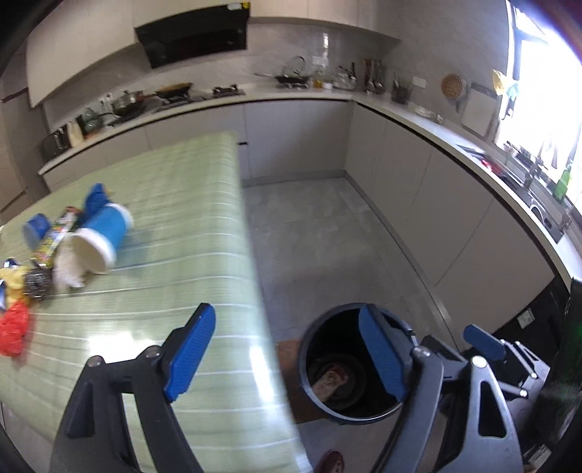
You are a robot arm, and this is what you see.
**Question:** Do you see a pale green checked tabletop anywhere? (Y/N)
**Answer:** Y

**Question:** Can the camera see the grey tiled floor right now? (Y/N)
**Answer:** Y

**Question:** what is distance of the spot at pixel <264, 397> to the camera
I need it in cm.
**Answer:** 13.6

